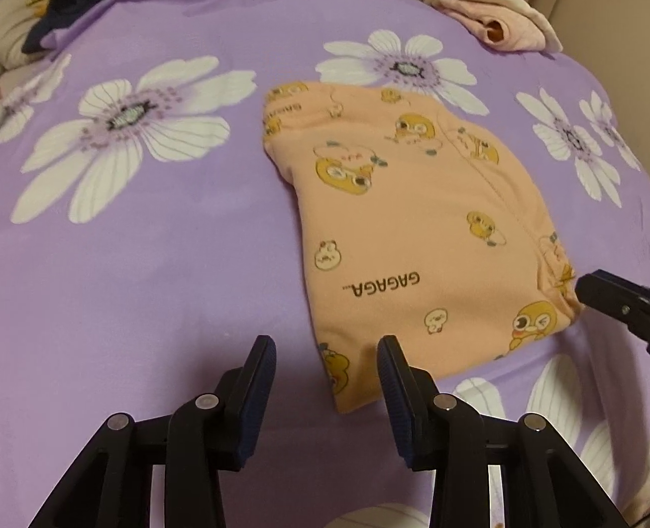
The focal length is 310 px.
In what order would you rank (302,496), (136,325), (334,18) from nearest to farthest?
(302,496)
(136,325)
(334,18)

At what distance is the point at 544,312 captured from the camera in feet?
0.46

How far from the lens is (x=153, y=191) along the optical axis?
18.2 centimetres

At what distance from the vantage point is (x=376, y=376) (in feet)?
0.41

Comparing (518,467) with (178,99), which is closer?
(518,467)

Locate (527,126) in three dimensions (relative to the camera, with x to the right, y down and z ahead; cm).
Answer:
(26.9, -18.4, 31.9)

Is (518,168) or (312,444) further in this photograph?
(518,168)

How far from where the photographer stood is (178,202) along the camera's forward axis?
0.18 metres

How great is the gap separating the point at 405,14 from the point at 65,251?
577 mm

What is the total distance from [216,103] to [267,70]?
0.09 m

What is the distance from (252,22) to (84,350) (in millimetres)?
461

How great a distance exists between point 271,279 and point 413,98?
0.21 meters

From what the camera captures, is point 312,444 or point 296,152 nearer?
point 312,444

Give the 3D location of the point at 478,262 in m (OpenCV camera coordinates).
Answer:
(0.081, -0.001, 0.149)

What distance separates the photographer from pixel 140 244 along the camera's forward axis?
161 millimetres

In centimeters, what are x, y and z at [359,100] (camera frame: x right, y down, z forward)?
(2.8, -13.3, 22.6)

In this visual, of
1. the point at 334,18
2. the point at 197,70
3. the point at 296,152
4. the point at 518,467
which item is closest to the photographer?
the point at 518,467

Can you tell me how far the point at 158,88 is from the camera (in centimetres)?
25.4

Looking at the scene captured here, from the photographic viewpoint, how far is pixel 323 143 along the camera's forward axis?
18.4 cm

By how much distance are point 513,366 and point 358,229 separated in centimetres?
12.1

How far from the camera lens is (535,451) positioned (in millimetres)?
53

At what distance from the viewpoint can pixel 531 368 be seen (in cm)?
15.1
